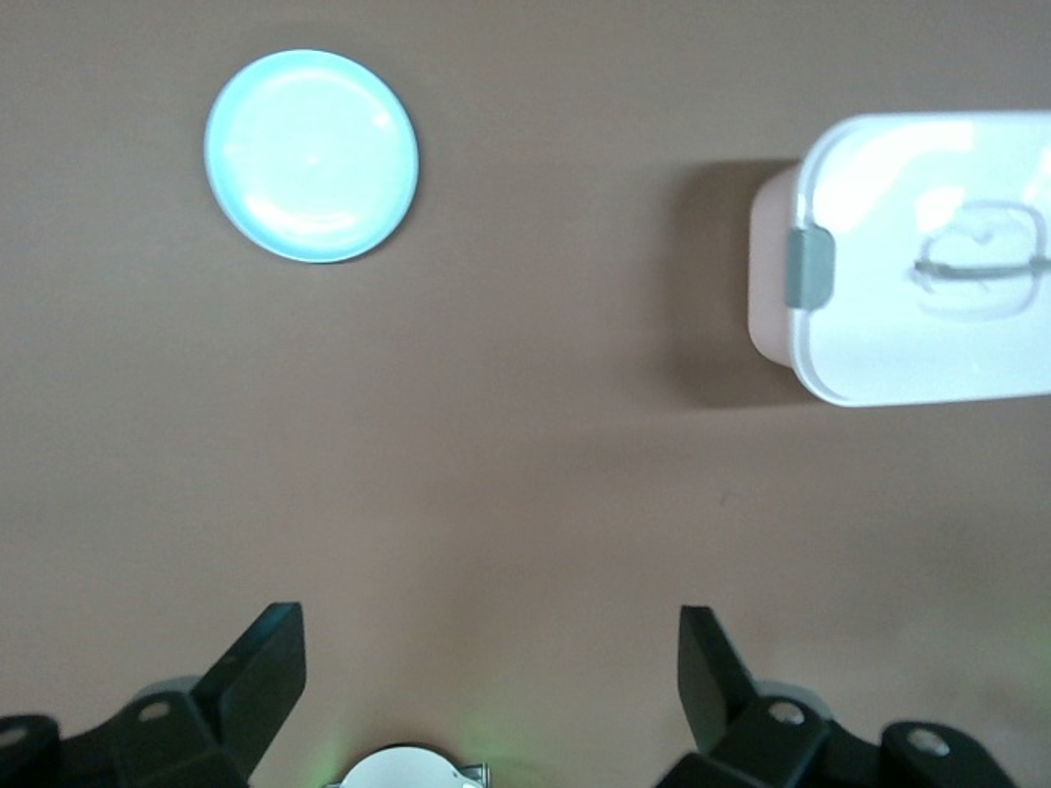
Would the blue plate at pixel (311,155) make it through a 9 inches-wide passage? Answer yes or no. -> Yes
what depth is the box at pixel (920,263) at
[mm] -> Close to 531 millimetres.
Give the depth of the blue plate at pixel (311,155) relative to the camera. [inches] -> It's roughly 23.1 inches from the lens.
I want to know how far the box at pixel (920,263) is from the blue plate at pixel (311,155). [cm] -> Somewhere around 54.6 centimetres.
